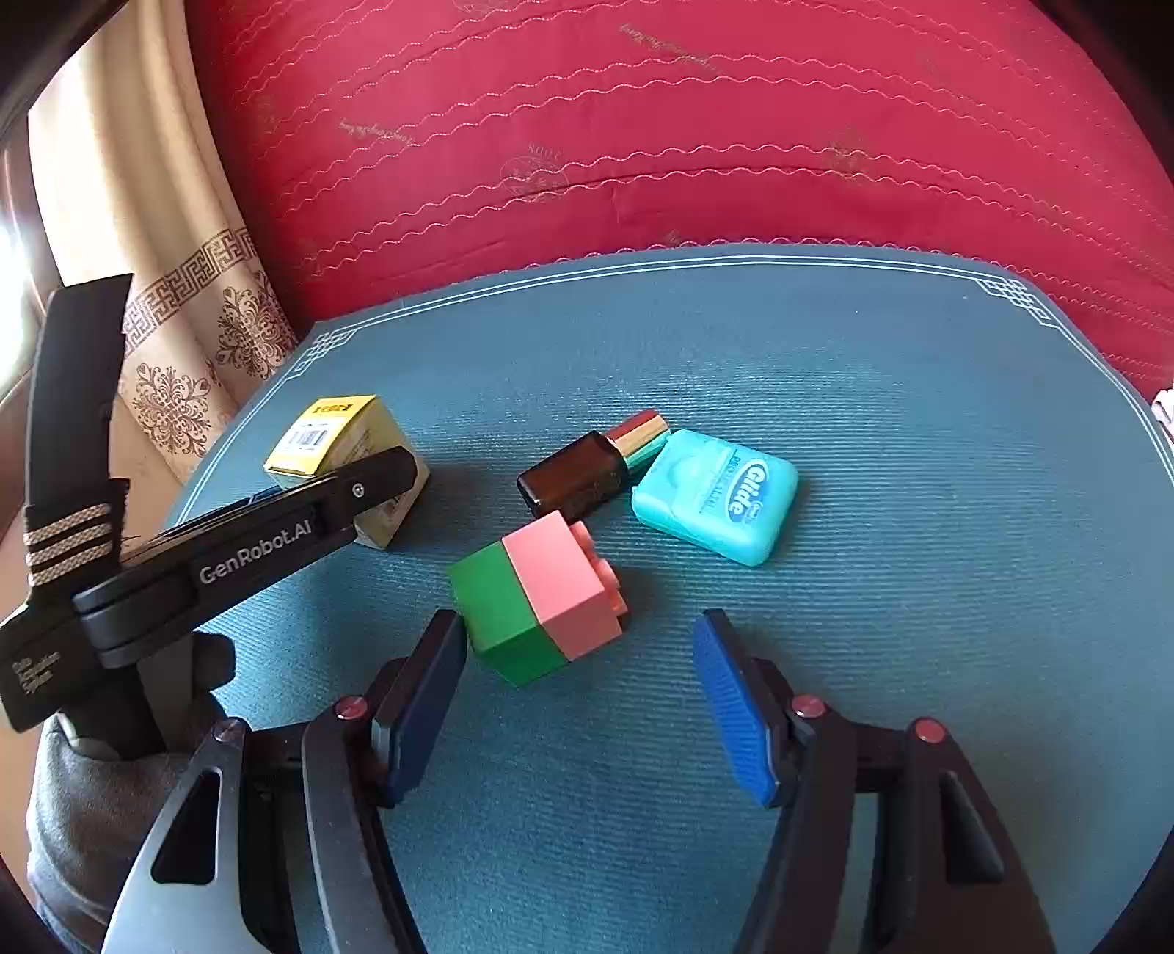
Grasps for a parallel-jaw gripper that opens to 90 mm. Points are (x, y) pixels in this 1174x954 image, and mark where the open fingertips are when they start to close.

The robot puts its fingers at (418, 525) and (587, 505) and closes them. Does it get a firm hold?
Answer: No

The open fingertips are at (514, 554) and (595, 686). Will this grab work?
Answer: Yes

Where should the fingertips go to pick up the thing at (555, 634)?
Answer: [[451, 611], [662, 611]]

